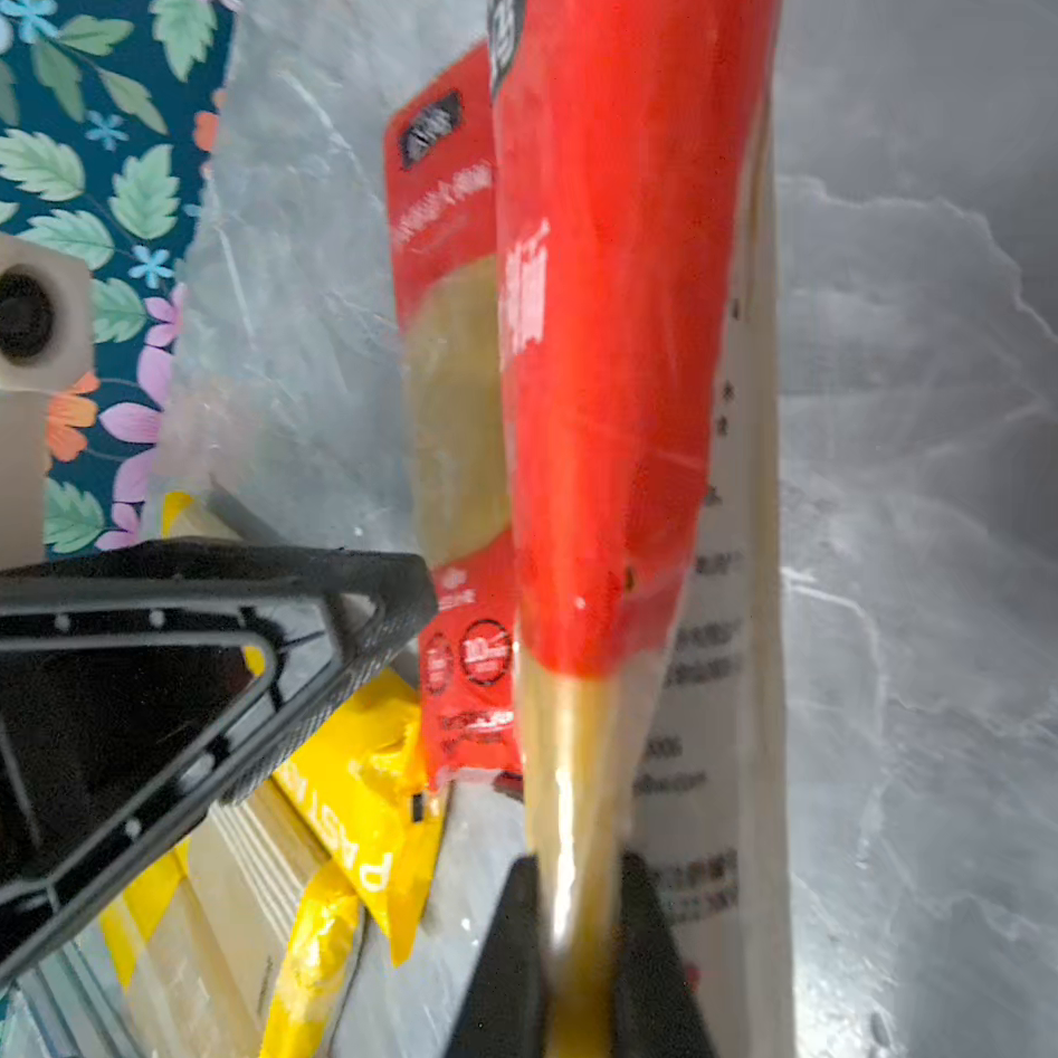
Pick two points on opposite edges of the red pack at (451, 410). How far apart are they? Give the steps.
Real span ≈ 27.7 cm
Endpoints: (436, 79), (468, 768)
Apparent span = sqrt((468 - 436)^2 + (768 - 79)^2) = 690 px
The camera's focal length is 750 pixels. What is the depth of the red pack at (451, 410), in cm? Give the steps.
Distance from the camera = focal length * real span / apparent span = 750 * 27.7 / 690 = 30.1 cm
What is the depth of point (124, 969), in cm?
41.2
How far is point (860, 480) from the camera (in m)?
0.213
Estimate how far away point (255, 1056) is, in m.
0.329
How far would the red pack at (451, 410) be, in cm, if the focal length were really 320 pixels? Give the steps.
Distance from the camera = focal length * real span / apparent span = 320 * 27.7 / 690 = 12.8 cm
